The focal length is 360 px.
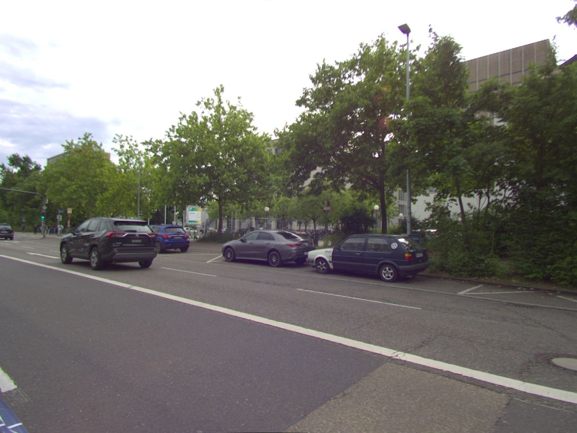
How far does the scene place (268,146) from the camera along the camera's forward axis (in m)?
29.0

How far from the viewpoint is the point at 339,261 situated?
12.0m

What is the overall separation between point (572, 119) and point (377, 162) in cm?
922

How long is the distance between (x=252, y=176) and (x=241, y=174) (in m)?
2.25

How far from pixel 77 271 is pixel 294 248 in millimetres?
7504

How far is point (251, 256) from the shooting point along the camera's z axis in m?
15.1

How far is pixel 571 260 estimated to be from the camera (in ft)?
31.3

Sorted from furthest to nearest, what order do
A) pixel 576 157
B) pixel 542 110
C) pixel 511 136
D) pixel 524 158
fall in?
pixel 511 136
pixel 524 158
pixel 542 110
pixel 576 157

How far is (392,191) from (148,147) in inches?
773

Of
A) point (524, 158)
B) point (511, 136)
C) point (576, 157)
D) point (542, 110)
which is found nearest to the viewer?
point (576, 157)

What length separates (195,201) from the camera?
3209cm

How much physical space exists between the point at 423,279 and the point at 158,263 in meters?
8.47

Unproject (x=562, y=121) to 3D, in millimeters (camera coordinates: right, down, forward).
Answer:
(8083, -2725, 11070)

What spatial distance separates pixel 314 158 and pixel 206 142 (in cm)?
1149

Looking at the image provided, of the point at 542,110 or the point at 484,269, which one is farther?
the point at 484,269

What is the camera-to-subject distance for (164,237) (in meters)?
11.2

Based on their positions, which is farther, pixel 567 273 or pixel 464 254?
pixel 464 254

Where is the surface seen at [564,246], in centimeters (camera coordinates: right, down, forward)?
(713, 76, 970)

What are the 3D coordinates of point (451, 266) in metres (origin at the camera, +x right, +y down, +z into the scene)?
(5.15, 1.55, 11.71)

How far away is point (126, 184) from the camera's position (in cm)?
3501

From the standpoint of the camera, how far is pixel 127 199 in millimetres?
34619

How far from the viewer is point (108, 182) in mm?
39700

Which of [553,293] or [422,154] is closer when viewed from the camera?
[553,293]
